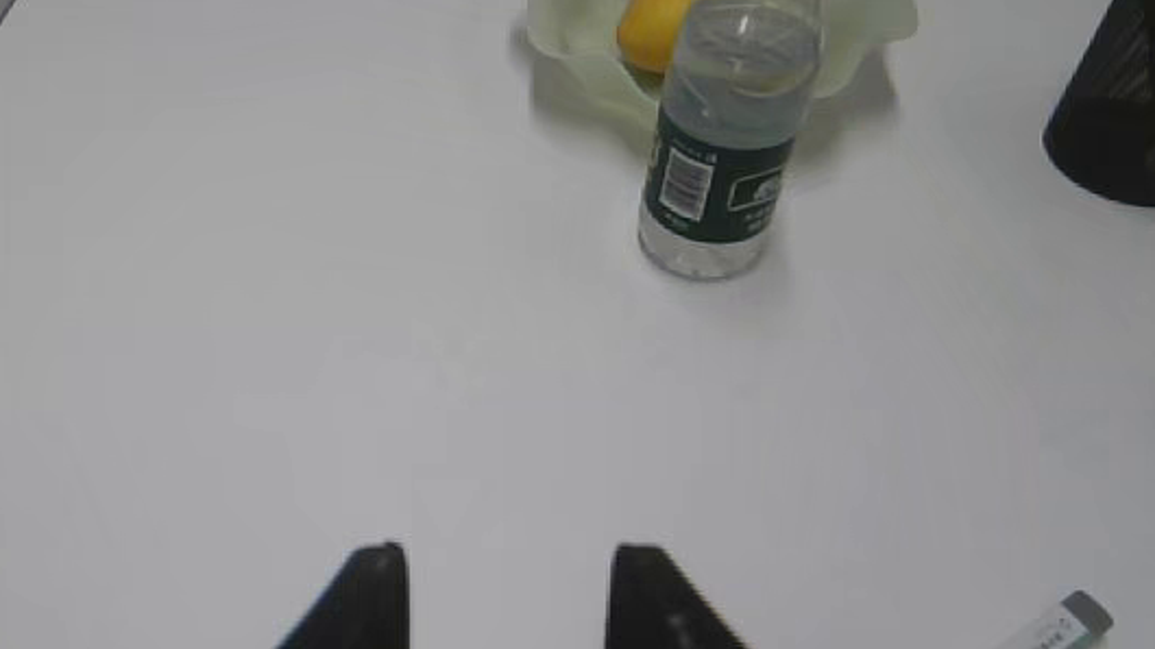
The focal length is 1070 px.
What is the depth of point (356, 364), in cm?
44.9
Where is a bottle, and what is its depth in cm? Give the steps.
Location: (746, 64)
Edges: (676, 52), (809, 91)
Size in pixels = sqrt((809 - 676)^2 + (91 - 52)^2) = 139 px
Physical size: about 5.4 cm
Depth = focal length * physical size / size in pixels = 1070 * 5.4 / 139 = 41.6 cm
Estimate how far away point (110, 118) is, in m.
0.553
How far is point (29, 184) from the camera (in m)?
0.517
